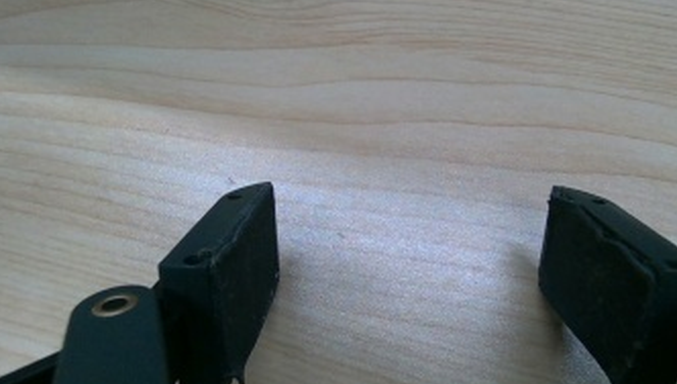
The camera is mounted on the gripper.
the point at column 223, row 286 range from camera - 0.069 meters.
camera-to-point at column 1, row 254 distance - 0.115 meters.
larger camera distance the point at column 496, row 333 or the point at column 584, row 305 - The point at column 496, row 333.
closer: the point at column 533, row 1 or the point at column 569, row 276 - The point at column 569, row 276.
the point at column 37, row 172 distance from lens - 0.126 meters.
